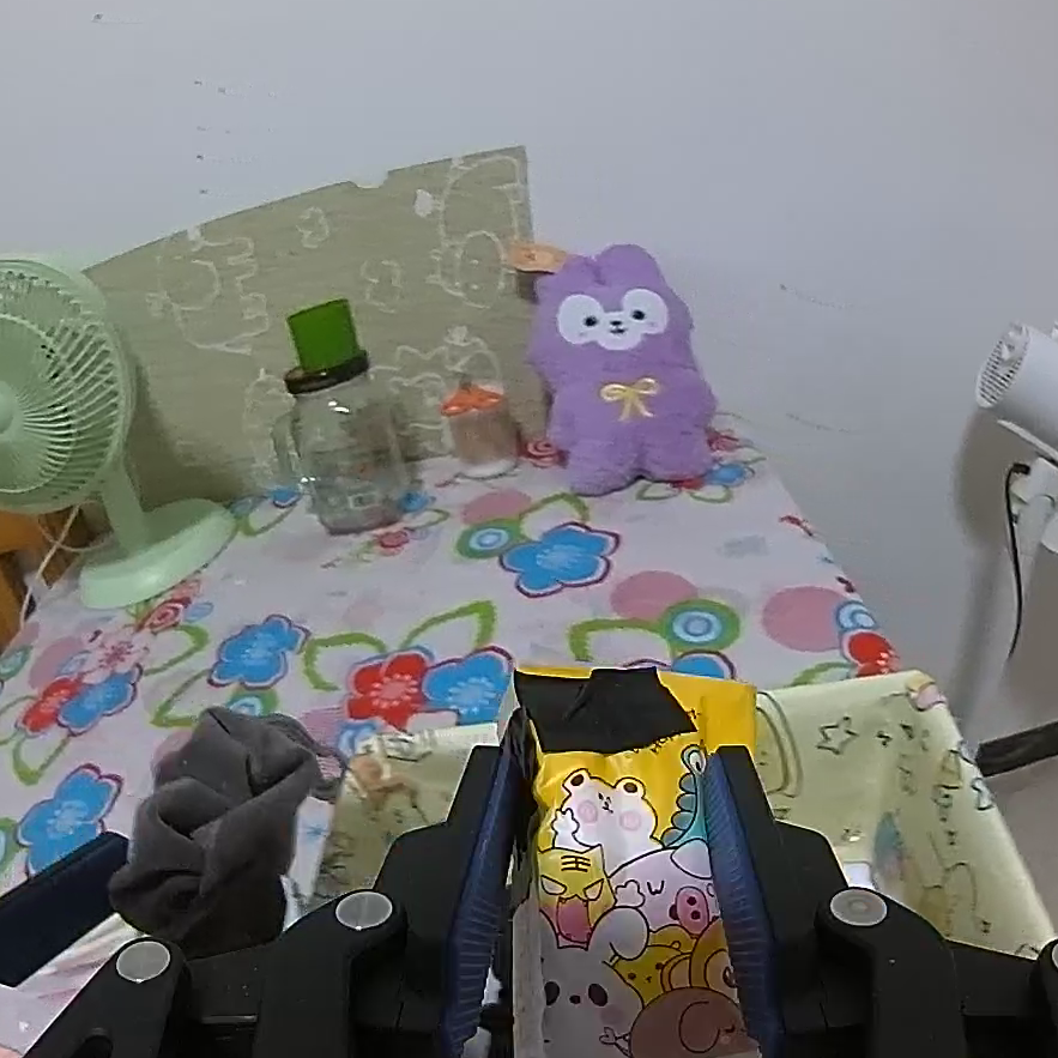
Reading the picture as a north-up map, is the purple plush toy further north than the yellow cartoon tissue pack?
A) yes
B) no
A)
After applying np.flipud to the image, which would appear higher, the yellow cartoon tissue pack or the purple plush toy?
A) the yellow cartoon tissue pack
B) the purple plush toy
A)
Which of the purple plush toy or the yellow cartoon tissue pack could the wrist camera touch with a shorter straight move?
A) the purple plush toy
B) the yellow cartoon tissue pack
B)
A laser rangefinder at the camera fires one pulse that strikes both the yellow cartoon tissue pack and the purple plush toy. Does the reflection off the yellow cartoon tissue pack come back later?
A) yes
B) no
B)
